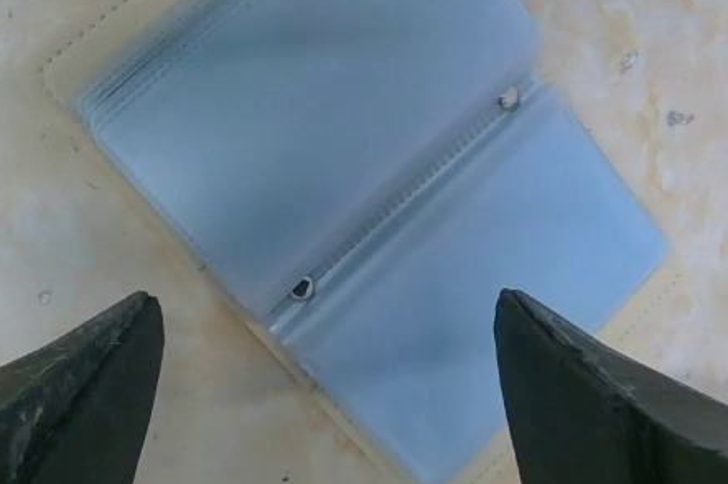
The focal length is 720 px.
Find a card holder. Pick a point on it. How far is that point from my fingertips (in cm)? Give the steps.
Where the fingertips would meet: at (327, 306), depth ~ 14.9 cm
Card holder: at (323, 116), depth ~ 16.4 cm
Forward = object depth - fingertip depth = 16.4 - 14.9 = 1.5 cm
Right of the fingertips ~ -0.1 cm
Down from the fingertips ~ -4.1 cm
Straight-line distance = sqrt(forward**2 + right**2 + down**2) = sqrt(1.5**2 + (-0.1)**2 + (-4.1)**2) = 4.4 cm
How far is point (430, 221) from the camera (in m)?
0.177
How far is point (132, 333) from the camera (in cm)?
12.6
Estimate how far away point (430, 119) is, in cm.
17.3
